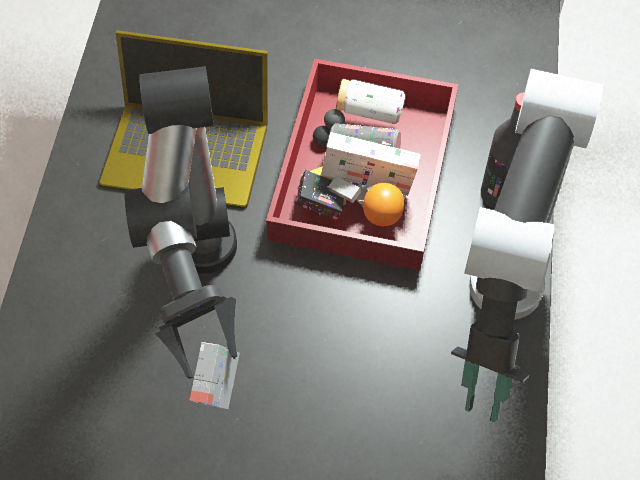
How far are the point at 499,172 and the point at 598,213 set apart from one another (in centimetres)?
101.3

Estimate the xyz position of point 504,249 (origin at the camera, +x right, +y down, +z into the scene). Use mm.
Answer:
(273, 14, 1554)

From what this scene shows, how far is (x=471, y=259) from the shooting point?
1.568 metres

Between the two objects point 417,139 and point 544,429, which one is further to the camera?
point 417,139

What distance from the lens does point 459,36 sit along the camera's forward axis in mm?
2291

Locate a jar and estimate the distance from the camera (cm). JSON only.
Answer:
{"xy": [370, 101], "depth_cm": 205.9}

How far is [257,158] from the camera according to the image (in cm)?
211.5

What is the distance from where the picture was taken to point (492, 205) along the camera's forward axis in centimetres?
206.4

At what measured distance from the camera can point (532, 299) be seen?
192.9 centimetres

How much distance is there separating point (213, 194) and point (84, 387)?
1.378 ft

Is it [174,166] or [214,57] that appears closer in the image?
[174,166]

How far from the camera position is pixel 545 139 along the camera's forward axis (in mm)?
1614

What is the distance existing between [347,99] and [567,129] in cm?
55.8

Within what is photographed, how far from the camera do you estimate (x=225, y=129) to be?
7.053 ft

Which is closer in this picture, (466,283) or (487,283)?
(487,283)

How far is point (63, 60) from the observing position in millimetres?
3155

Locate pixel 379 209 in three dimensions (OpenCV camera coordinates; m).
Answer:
(0.110, -0.056, 1.943)

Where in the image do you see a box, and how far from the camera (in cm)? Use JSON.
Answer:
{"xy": [214, 376], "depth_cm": 151.0}

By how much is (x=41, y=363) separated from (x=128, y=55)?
630 millimetres
